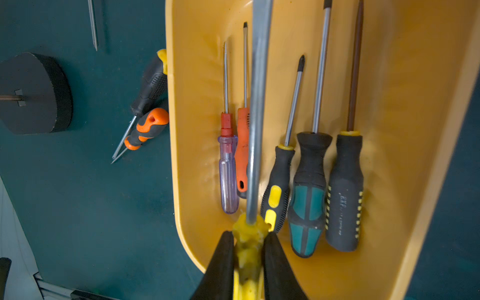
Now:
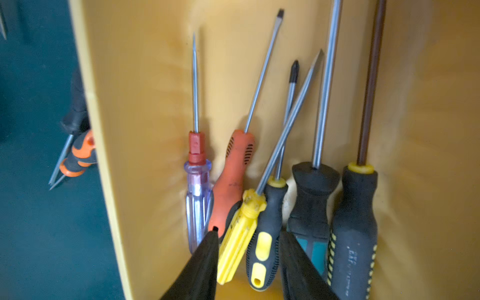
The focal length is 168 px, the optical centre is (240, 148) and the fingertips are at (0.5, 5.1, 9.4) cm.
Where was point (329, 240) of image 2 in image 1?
[326, 190]
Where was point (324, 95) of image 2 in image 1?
[321, 79]
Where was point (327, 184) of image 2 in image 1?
[321, 141]
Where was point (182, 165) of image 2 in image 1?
[216, 137]
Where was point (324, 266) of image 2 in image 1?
[321, 211]
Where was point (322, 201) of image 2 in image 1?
[319, 156]
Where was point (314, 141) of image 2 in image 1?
[313, 113]
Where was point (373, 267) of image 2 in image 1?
[361, 210]
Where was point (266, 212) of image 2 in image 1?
[277, 169]
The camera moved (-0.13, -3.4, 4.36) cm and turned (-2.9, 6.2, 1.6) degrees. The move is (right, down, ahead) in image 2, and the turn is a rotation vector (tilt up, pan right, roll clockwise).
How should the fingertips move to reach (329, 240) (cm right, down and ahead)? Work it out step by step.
Match in image 1: (326, 190)
Lens distortion: small
Without the rotation = (326, 190) rotated by (2.9, -6.2, -1.6) degrees = (304, 177)
Parallax in y = 177 − 240 = -63 px
Pixels from centre = 177 − 148 = 29 px
Depth = (focal length × move down − pixels from centre × move ahead) / parallax = (168 × (-3.4) − 29 × 4.36) / (-63) = (-571.2 − 126.44) / (-63) = -697.64 / (-63) = 11.1 cm
Right of the camera ≈ 5.9 cm
Down from the camera ≈ 5.7 cm
Offset = (right, down, depth) − fingertips = (5.9, 5.7, 11.1) − (0.5, 5.1, 9.4) = (5.4, 0.6, 1.7) cm
Would closing now pinch that exact spot? no
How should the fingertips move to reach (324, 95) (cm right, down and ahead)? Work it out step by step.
Match in image 1: (321, 79)
Lens distortion: small
Without the rotation = (321, 79) rotated by (2.9, -6.2, -1.6) degrees = (299, 70)
Parallax in x = 299 − 324 = -25 px
Pixels from centre = 299 − 240 = 59 px
Depth = (focal length × move right − pixels from centre × move ahead) / parallax = (168 × (-0.13) − 59 × 4.36) / (-25) = (-21.84 − 257.24) / (-25) = -279.08 / (-25) = 11.2 cm
Right of the camera ≈ 5.6 cm
Down from the camera ≈ -3.3 cm
Offset = (right, down, depth) − fingertips = (5.6, -3.3, 11.2) − (0.5, 5.1, 9.4) = (5.1, -8.4, 1.8) cm
Would closing now pinch that exact spot? no
